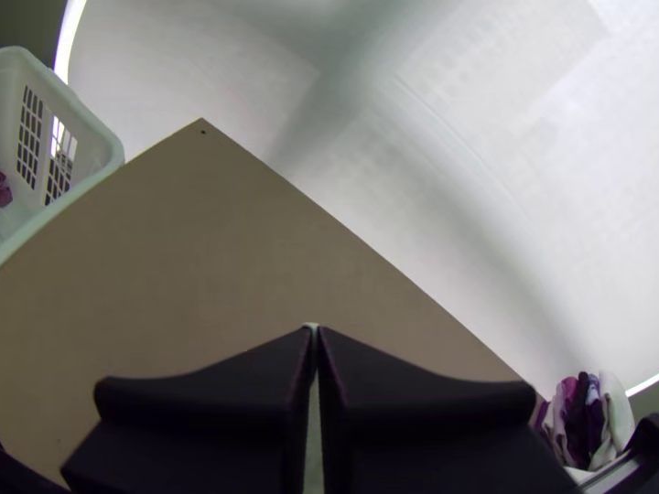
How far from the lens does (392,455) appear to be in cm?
3.8

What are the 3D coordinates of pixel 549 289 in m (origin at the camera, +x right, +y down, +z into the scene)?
(0.440, 0.082, 0.515)

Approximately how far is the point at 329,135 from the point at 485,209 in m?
0.269

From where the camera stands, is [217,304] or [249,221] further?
[249,221]

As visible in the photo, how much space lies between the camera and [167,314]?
242 millimetres

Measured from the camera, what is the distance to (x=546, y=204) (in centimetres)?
41.9

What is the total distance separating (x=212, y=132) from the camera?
1.318ft

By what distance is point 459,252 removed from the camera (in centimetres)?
51.7

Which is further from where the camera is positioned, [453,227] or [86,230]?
[453,227]

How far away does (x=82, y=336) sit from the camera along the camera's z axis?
0.604ft

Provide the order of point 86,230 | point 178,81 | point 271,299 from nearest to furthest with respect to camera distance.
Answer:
point 86,230, point 271,299, point 178,81

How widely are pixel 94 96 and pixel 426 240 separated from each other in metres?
0.709

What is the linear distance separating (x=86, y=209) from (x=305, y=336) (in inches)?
10.84

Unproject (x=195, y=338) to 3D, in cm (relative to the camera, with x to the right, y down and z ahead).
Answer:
(-11.5, 7.9, 24.6)

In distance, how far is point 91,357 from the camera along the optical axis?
181 mm

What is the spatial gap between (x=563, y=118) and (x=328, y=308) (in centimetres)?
42.0

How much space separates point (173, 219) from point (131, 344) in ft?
0.454

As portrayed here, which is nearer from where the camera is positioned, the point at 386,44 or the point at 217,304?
the point at 217,304

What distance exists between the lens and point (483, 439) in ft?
0.128

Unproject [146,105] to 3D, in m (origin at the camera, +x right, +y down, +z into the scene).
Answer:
(-0.326, -0.259, 0.459)

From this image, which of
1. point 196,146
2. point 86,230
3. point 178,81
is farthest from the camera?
point 178,81

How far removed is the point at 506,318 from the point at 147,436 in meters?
0.690

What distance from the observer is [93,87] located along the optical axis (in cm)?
44.4
